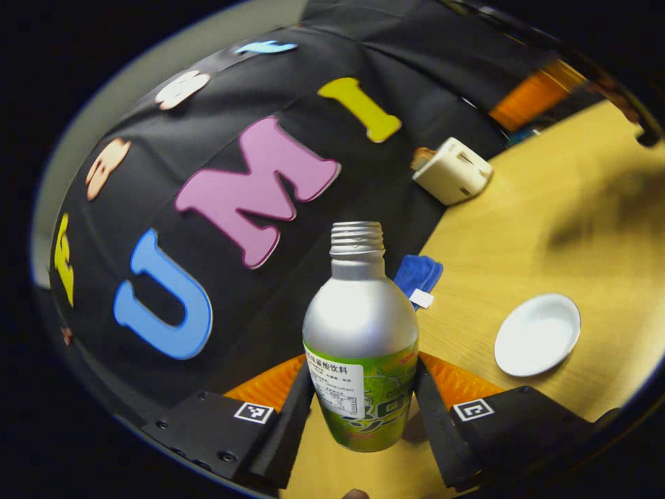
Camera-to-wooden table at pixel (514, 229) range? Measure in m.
Around 0.294 m
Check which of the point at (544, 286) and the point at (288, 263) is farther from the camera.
The point at (288, 263)
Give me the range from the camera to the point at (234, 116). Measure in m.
Around 0.501 m
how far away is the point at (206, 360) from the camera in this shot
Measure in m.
Around 0.462 m
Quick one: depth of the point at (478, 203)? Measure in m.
Around 0.477 m
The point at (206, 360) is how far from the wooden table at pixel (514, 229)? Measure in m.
Around 0.807 m
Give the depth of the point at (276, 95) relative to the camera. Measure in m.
Around 0.510 m
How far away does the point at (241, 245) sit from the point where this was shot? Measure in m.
Around 0.494 m
